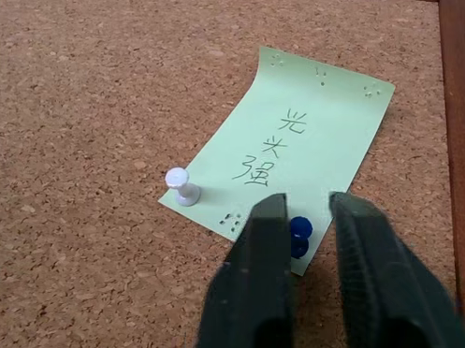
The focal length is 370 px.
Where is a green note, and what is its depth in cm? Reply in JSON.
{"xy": [295, 149], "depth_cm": 12.6}
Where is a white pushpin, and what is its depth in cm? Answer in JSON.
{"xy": [180, 184], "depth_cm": 10.4}
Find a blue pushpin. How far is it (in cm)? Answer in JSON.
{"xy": [299, 227], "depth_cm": 9.6}
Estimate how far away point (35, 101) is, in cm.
14.2
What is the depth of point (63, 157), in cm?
12.5
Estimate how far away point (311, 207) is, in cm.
11.2
